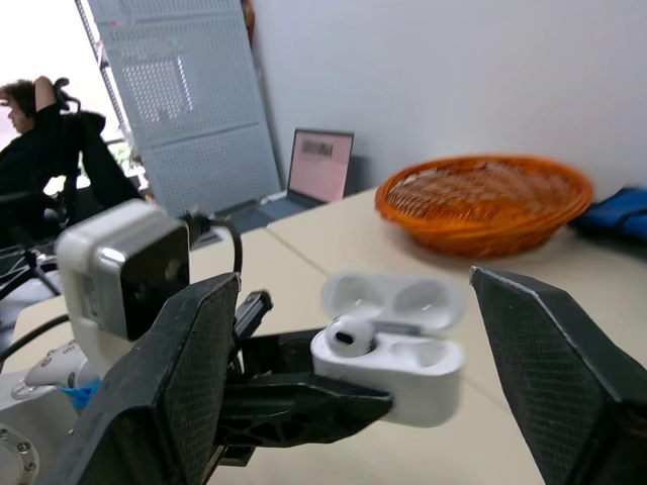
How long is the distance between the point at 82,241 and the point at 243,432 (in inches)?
3.77

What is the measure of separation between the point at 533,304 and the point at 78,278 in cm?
15.9

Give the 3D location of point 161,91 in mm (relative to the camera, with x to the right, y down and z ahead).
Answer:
(-566, -520, 1336)

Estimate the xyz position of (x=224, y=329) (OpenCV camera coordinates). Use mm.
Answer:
(-23, 20, 90)

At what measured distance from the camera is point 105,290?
0.498ft

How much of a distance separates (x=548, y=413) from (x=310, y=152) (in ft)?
3.679

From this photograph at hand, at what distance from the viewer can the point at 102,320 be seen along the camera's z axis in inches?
6.27

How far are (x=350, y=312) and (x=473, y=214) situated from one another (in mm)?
528

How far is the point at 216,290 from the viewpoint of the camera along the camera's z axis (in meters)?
0.087

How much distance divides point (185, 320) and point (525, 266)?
510 millimetres

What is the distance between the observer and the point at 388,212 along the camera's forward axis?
0.566 meters

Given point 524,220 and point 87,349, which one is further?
point 524,220

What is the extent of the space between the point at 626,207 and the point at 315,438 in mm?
530

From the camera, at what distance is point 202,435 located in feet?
0.237

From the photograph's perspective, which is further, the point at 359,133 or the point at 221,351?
the point at 359,133

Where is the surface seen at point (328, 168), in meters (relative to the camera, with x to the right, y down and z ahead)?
(0.003, -0.204, 1.069)

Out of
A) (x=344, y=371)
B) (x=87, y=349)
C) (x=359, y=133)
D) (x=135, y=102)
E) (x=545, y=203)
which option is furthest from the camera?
(x=135, y=102)

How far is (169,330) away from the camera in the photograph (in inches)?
2.75

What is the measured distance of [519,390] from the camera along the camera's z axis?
8.0 centimetres

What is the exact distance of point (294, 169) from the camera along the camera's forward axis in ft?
4.031

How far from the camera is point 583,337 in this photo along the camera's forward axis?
2.55 inches

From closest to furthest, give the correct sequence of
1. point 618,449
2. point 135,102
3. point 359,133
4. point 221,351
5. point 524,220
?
point 618,449 < point 221,351 < point 524,220 < point 359,133 < point 135,102

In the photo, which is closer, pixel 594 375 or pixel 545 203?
pixel 594 375
